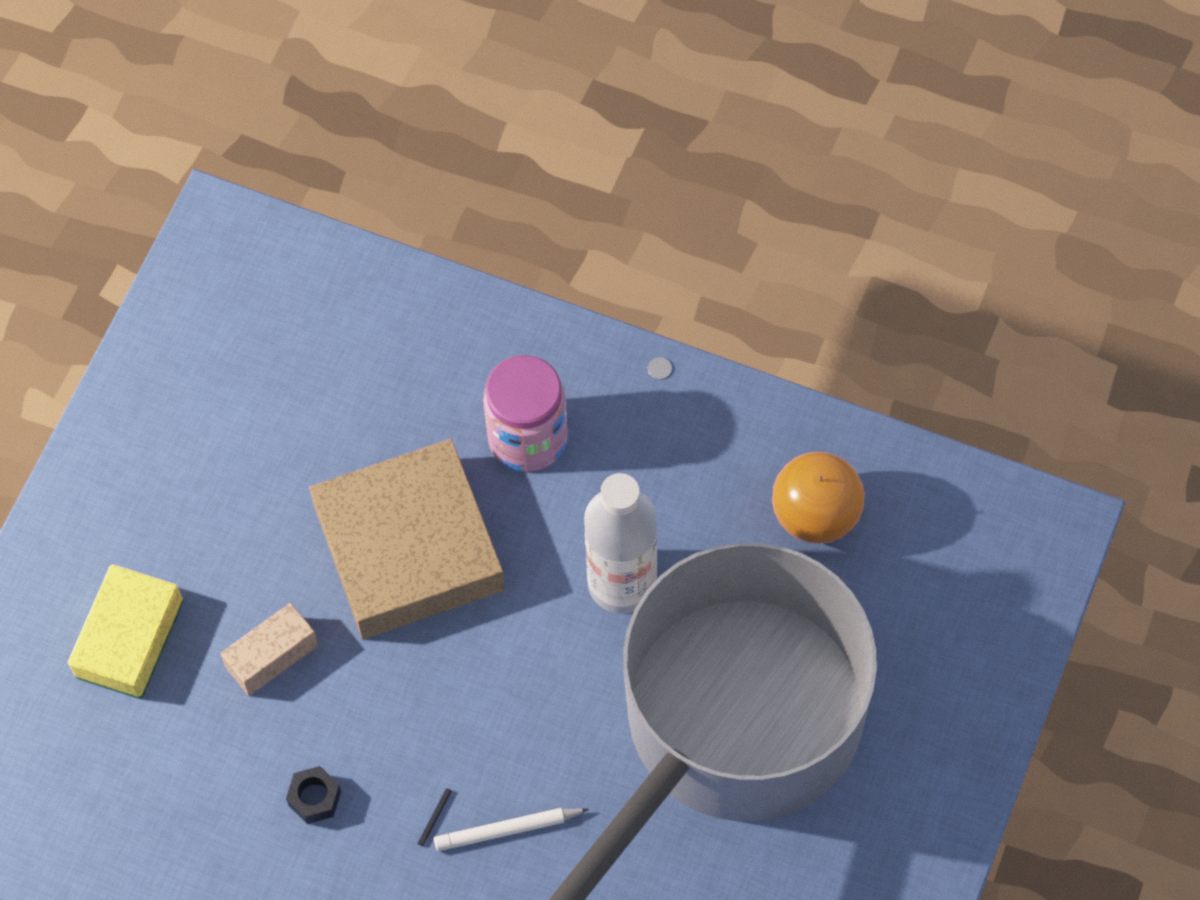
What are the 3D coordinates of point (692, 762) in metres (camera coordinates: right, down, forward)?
(0.072, 0.243, 2.371)

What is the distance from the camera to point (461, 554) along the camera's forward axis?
2527 millimetres

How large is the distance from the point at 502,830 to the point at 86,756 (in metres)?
0.350

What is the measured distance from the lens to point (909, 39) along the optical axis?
3569 mm

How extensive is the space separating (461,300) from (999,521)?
50.7cm

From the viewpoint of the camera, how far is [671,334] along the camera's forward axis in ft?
11.193

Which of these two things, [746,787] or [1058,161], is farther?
[1058,161]

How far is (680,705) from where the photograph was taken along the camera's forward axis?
8.230 feet

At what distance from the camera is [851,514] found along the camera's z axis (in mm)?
2526

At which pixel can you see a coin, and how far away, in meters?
(659, 368), 2.641 meters

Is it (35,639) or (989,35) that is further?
(989,35)

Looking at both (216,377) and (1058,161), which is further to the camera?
(1058,161)

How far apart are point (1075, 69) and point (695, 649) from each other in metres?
1.277

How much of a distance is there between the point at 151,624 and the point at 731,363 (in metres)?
0.547

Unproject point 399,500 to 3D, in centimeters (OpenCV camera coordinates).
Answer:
(-16.8, 4.2, 254.9)

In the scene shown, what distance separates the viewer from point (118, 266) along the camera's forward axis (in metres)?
3.460

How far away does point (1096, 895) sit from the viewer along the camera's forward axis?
3.133 metres

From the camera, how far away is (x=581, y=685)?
252.2 cm
